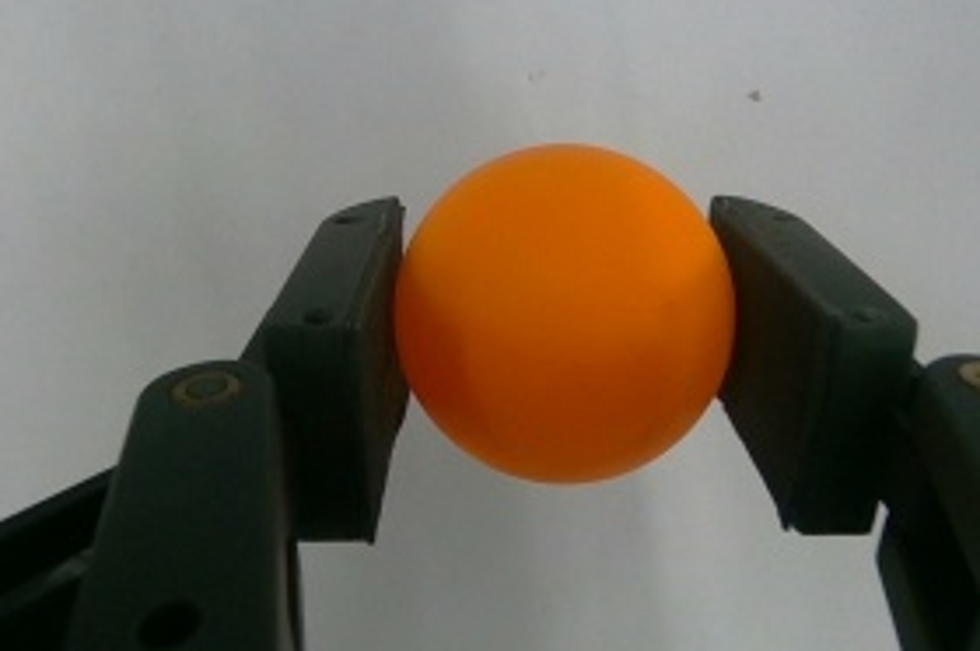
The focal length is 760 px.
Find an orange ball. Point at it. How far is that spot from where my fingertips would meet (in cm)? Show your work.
Where the fingertips would meet: pixel (562, 320), depth ≈ 11.2 cm
Orange ball: pixel (561, 285), depth ≈ 8.1 cm
Ahead = object depth − fingertip depth = 8.1 − 11.2 = -3.1 cm
Right of the fingertips ≈ -0.3 cm
Down from the fingertips ≈ -0.6 cm
Total distance = √(ahead² + right² + down²) = √((-3.1)² + (-0.3)² + (-0.6)²) = 3.2 cm
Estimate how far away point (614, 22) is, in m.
0.159
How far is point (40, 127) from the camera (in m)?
0.167
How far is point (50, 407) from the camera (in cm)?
17.3
